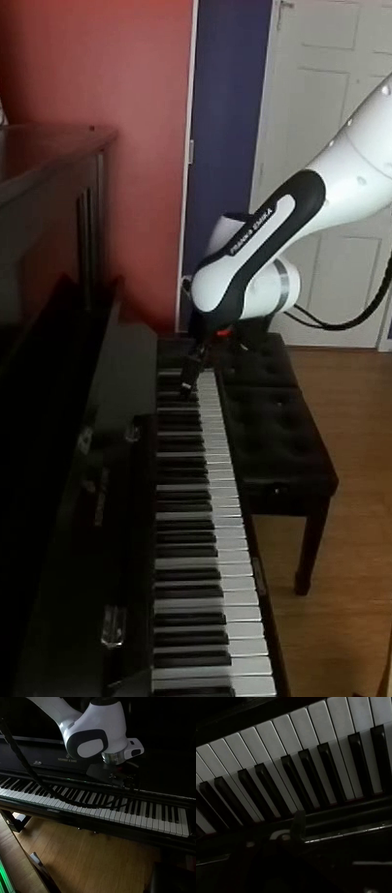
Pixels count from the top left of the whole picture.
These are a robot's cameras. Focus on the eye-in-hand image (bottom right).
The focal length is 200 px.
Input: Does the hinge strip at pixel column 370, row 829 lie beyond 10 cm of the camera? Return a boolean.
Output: true
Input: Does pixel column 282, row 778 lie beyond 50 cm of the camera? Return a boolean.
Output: false
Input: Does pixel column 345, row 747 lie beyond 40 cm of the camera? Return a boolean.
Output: false
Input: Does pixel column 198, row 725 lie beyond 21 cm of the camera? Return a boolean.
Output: true
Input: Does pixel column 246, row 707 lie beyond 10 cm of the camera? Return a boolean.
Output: true
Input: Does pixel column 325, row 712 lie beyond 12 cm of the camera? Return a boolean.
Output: true
